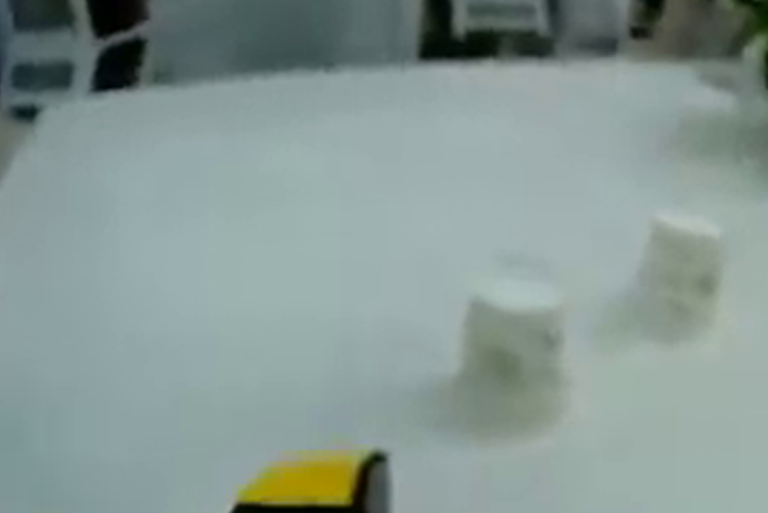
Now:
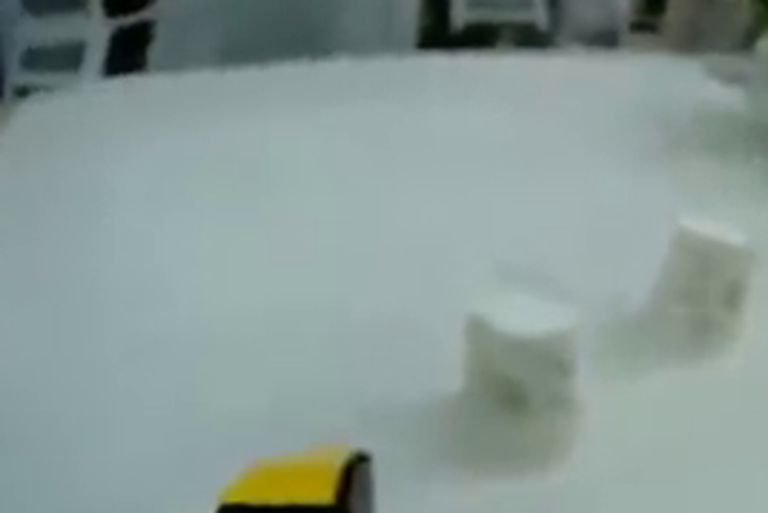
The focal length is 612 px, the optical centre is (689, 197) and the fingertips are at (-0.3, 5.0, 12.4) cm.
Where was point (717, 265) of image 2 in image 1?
[694, 255]
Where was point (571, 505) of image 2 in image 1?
[561, 479]
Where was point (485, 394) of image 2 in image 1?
[481, 368]
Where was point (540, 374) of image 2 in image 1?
[531, 350]
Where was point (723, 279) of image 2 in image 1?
[699, 267]
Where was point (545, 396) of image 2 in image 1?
[536, 371]
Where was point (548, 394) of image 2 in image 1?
[539, 369]
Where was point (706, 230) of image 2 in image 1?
[683, 224]
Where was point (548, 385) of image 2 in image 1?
[539, 361]
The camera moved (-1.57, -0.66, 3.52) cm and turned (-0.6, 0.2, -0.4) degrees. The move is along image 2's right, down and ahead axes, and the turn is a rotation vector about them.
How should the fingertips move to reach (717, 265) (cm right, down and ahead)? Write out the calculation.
In image 1: (694, 255)
Lens distortion: small
Corrected for the turn = (694, 255) rotated by (0.6, -0.2, 0.4) degrees = (691, 249)
Shift in x = 691 - 717 = -26 px
Pixels from centre = 691 - 689 = 2 px
Depth = (focal length * move right - pixels from centre * move ahead) / shift = (612 * (-1.57) - 2 * 3.52) / (-26) = (-960.84 - 7.04) / (-26) = -967.88 / (-26) = 37.2 cm
Right of the camera = (x - centre x) * depth / focal length = (717 - 689) * 37.2 / 612 = 1.7 cm
Down from the camera = (y - centre y) * depth / focal length = (265 - 197) * 37.2 / 612 = 4.1 cm
From the fingertips = (right, down, depth) - fingertips = (1.7, 4.1, 37.2) - (-0.3, 5.0, 12.4) = (2.0, -0.9, 24.8) cm
Would closing now pinch that exact spot? no
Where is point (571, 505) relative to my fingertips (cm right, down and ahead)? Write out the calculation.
In image 1: (561, 479)
Lens distortion: too large to triangulate
Estimated depth ~ 26.6 cm
Right of the camera ~ -5.7 cm
Down from the camera ~ 15.0 cm
From the fingertips = (right, down, depth) - fingertips = (-5.7, 15.0, 26.6) - (-0.3, 5.0, 12.4) = (-5.4, 10.0, 14.2) cm
Would closing now pinch that exact spot? no
